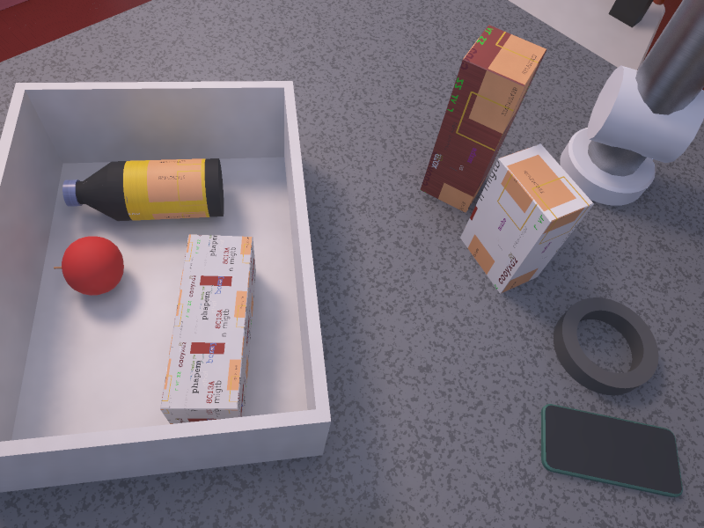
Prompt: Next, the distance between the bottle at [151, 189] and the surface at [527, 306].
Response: 45.4 cm.

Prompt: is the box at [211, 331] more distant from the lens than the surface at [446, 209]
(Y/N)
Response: N.

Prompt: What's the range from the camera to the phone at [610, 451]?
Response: 55.5 cm.

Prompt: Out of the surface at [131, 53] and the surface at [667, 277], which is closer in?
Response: The surface at [667, 277].

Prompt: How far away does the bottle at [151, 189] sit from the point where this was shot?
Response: 59.9 cm.

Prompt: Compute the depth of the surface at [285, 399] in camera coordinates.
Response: 55.3 cm.

